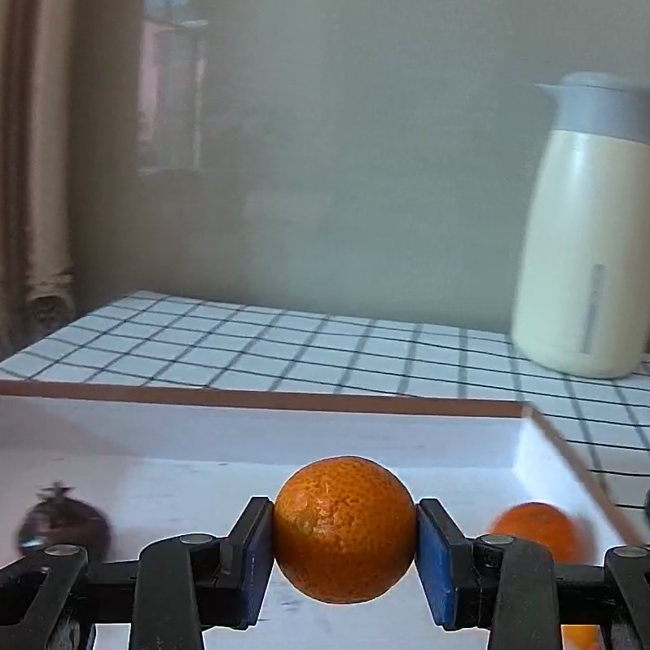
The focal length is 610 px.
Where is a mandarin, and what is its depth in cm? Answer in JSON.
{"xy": [344, 515], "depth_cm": 12.8}
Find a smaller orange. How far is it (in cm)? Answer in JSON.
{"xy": [542, 522], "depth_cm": 24.6}
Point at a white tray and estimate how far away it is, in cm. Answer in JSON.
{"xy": [163, 459], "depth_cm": 33.2}
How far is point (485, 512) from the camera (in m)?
0.31
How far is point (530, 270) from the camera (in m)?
0.52
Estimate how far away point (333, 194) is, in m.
0.62
